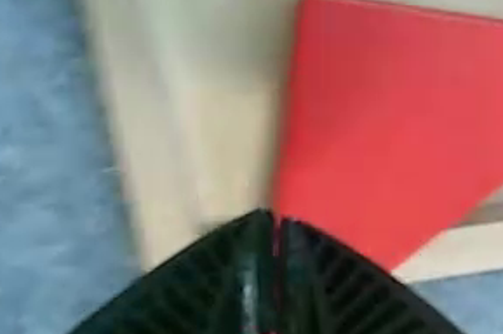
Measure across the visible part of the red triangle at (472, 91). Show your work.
Physical span ≈ 4.0 cm
Edges: (453, 225), (484, 17)
Span in pixels = sqrt((484 - 453)^2 + (225 - 17)^2) = 210 px
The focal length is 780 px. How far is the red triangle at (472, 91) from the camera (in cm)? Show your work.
Depth = focal length * physical span / span in pixels = 780 * 4.0 / 210 = 14.9 cm
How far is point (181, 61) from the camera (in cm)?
14.4
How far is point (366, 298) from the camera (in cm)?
10.5
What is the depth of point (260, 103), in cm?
14.7
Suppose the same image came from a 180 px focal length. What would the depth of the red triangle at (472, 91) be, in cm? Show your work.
Depth = focal length * physical span / span in pixels = 180 * 4.0 / 210 = 3.4 cm
